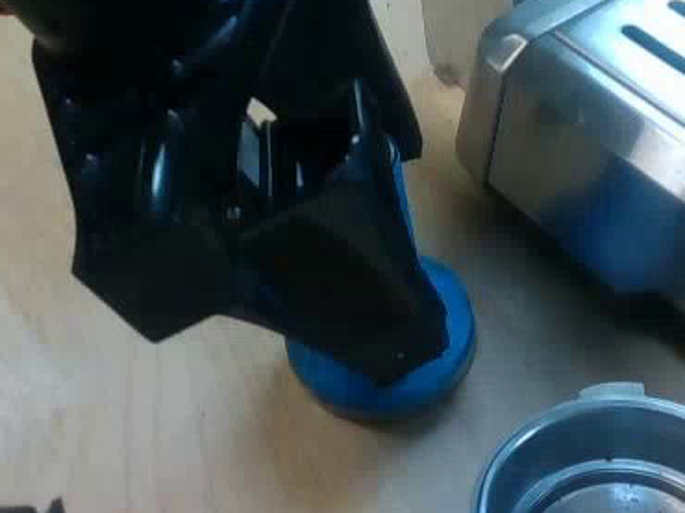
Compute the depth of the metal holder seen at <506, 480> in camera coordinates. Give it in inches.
The camera is 9.3 inches from the metal holder seen at <506, 480>.
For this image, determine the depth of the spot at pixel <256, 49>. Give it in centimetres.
Close to 19.5 centimetres.
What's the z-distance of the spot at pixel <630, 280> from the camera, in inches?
Roughly 11.0 inches.
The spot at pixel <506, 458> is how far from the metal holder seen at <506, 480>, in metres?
~0.005 metres
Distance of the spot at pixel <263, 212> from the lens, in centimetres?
19.8 centimetres from the camera.
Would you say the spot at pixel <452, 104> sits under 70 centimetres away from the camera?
Yes
